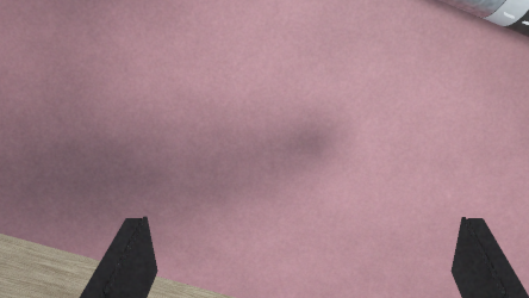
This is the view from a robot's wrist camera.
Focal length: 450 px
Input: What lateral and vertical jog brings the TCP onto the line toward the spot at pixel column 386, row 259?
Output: 3.4 cm right; 6.4 cm down
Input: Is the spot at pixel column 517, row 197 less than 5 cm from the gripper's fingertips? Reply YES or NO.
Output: NO
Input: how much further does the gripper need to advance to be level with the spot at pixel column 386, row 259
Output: 6.7 cm
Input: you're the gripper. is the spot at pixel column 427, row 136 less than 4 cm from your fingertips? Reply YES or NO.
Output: NO
